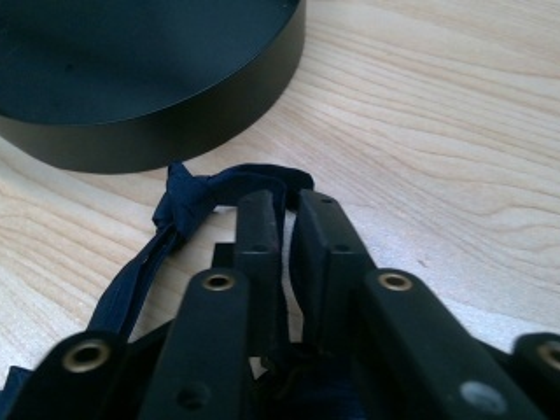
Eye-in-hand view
the dark fabric strap at (x=184, y=210) depth from viewpoint (inches)	4.3
excess range of the spot at pixel (x=135, y=214) relative to the spot at pixel (x=394, y=329) (inches)	3.0
the spot at pixel (x=268, y=140) observed depth (inches)	5.8
Euclidean distance the spot at pixel (x=394, y=329) to the dark fabric strap at (x=184, y=210) (inches)	2.8
the spot at pixel (x=308, y=20) / the spot at pixel (x=268, y=140) distance (inches)	2.8
the spot at pixel (x=506, y=217) camera range (inches)	5.2
estimated depth of the spot at pixel (x=308, y=20) (inches)	7.0
